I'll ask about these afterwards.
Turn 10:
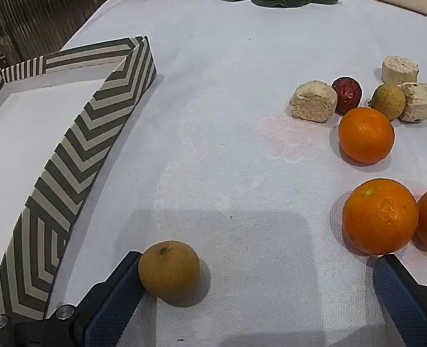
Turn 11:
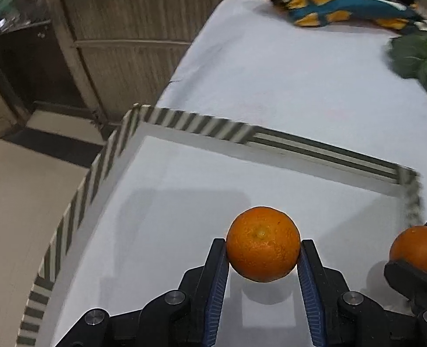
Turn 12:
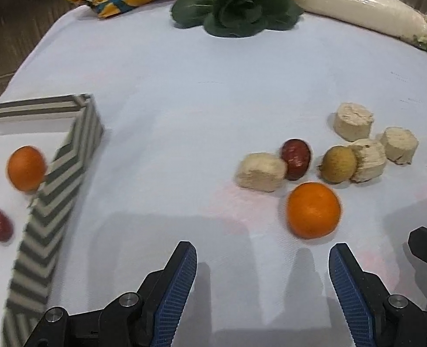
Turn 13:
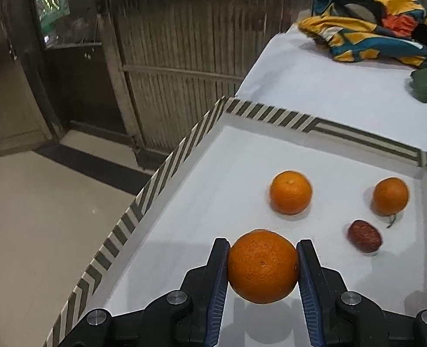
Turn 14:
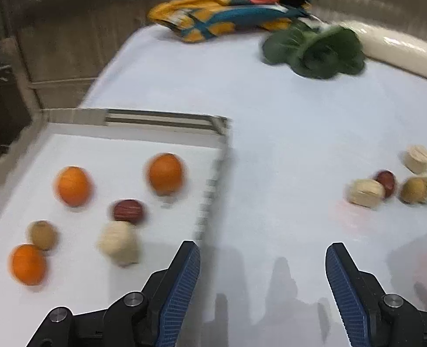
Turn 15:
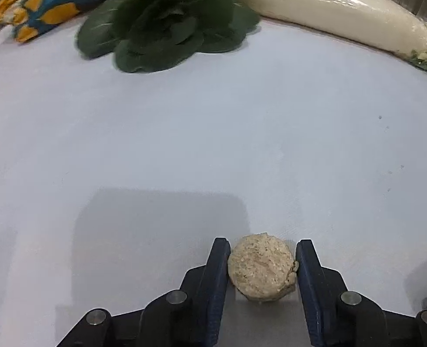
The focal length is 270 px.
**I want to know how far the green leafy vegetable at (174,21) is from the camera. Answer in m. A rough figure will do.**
0.22

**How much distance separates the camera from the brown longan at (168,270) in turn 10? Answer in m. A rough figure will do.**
0.09

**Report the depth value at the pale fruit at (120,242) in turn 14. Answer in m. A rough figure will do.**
0.17

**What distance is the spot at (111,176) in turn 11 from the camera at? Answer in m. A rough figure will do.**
0.20

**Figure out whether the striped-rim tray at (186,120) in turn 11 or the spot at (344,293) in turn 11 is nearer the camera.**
spot at (344,293) in turn 11

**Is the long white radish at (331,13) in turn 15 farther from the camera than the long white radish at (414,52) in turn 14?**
no

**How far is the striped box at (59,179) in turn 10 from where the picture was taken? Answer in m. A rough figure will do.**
0.12

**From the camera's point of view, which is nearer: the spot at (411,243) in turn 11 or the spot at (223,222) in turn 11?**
spot at (411,243) in turn 11

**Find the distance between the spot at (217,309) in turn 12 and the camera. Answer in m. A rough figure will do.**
0.13

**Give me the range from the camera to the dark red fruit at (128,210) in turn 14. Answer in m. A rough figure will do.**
0.19

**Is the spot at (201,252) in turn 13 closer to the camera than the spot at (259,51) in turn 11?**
yes

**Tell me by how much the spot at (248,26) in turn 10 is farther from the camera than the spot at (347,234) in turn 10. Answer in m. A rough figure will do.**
0.15

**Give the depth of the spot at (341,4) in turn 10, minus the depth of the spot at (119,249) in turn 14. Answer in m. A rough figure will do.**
0.11

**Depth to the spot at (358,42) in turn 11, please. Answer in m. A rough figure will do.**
0.31

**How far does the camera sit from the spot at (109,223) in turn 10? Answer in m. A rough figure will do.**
0.13

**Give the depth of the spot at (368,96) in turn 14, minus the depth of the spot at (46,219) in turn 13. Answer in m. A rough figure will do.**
-0.93

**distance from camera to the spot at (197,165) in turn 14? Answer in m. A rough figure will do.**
0.24

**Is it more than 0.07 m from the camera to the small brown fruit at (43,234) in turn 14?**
yes

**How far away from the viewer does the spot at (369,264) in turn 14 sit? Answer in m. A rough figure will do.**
0.17

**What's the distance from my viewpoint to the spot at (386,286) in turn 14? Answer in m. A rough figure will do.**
0.16

